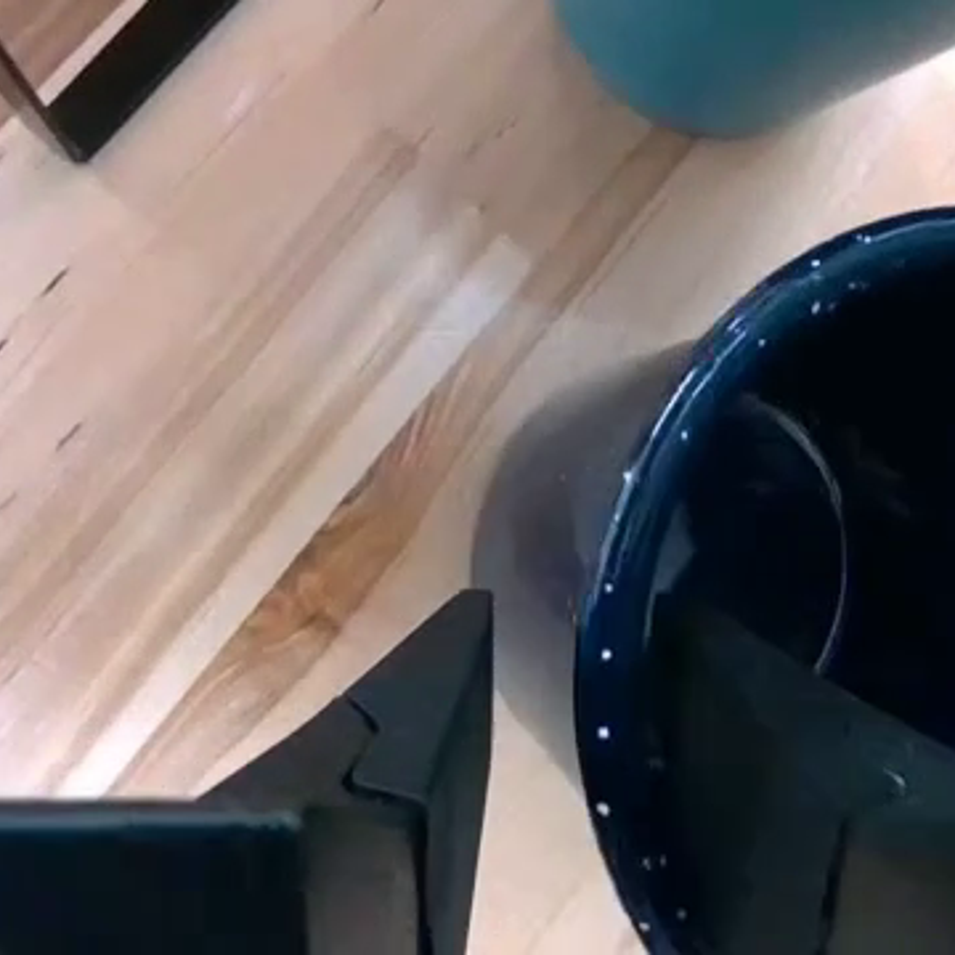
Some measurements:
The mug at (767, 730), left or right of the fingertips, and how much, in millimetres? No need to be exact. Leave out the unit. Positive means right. +11
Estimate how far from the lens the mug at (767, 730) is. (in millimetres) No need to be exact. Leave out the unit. 70
